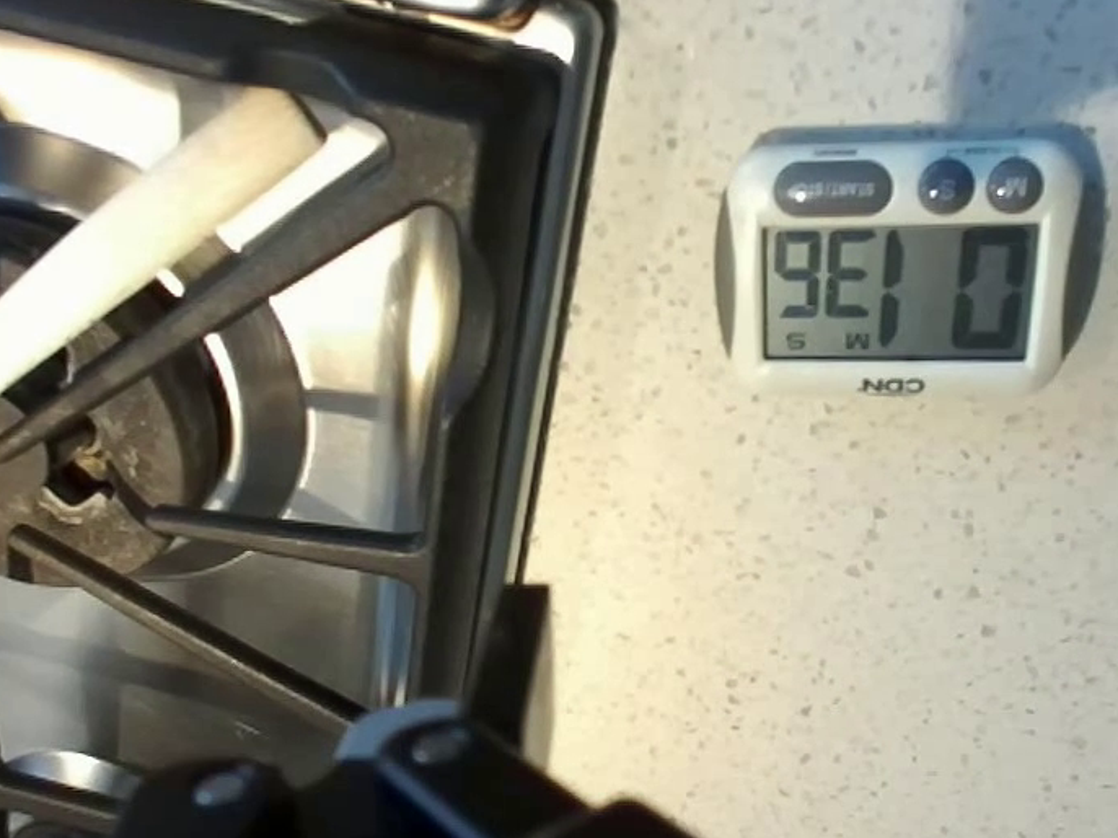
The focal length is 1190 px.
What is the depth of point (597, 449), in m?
0.329
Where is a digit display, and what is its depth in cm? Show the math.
Location: (913, 294)
Opposite edges: (763, 292), (1030, 292)
Apparent size = 1030 - 763 = 267 px
True size ≈ 6.0 cm
Depth = focal length * true size / apparent size = 1190 * 6.0 / 267 = 26.7 cm
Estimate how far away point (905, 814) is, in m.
0.378
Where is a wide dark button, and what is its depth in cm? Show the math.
Location: (840, 185)
Opposite edges: (774, 188), (892, 188)
Apparent size = 892 - 774 = 118 px
True size ≈ 2.6 cm
Depth = focal length * true size / apparent size = 1190 * 2.6 / 118 = 26.2 cm
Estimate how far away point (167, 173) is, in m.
0.271
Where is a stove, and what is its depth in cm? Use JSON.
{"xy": [188, 563], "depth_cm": 38.3}
